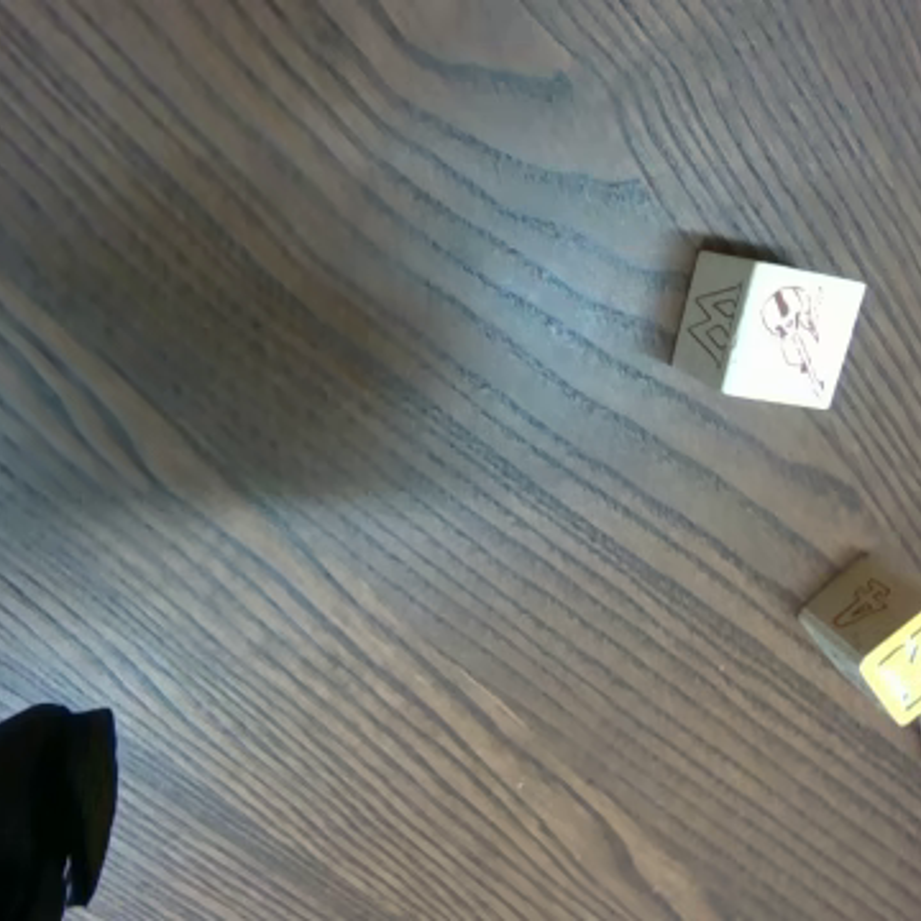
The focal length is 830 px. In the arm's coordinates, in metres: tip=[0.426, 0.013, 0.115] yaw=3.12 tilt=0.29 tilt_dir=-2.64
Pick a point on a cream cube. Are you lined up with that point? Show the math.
Cream cube: at (766, 328)
Going straight down, the gripper lands at: (369, 449)
Error right in the image ≈ 0.088 m
Error up in the image ≈ 0.033 m
Image right, in the arm's axes = (cos(yaw), sin(yaw)) = (cos(3.12), sin(3.12)) = (-1.000, 0.022)
Image up, in the arm's axes = (-sin(yaw), cos(yaw)) = (-0.022, -1.000)
Move = error right × image right + error up × image up = 0.088 × (-1.000, 0.022) + 0.033 × (-0.022, -1.000) = (-0.089, -0.031) m
New position = tip + move = (0.426, 0.013) + (-0.089, -0.031) = (0.337, -0.018) m
Length of the move = √((-0.089)² + (-0.031)²) = 0.094 m
Lined up (within 0.02 m)? 0.094 ≥ 0.02, so no
